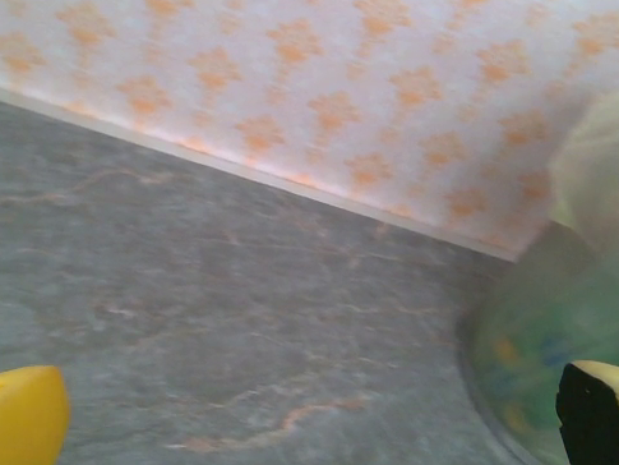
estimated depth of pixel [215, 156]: 0.63 m
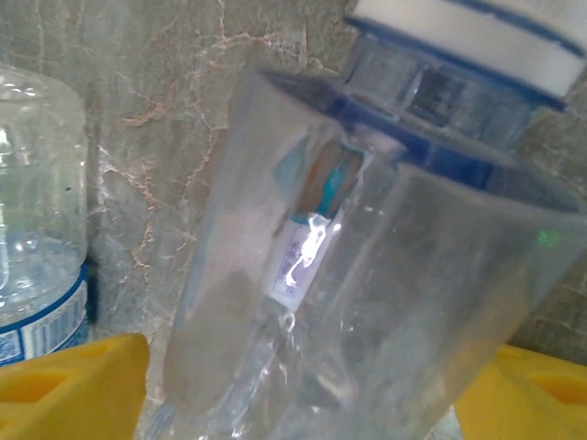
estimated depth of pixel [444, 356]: 0.09 m
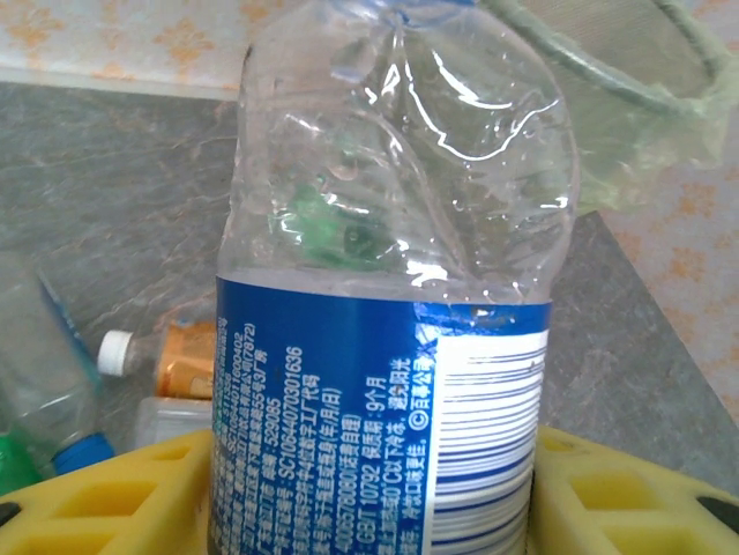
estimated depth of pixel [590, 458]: 0.07 m
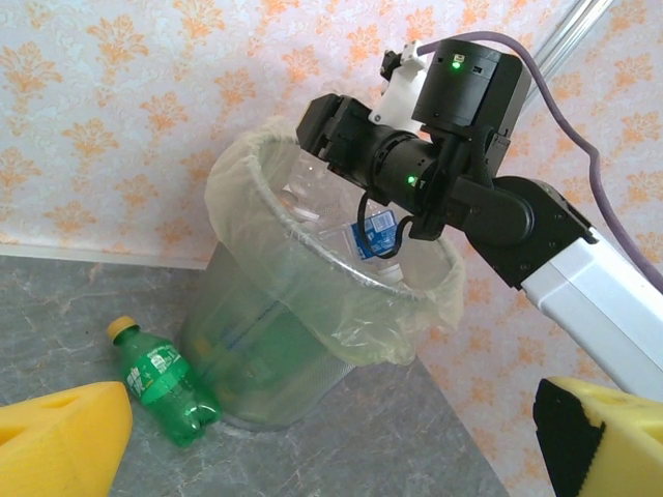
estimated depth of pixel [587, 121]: 0.67 m
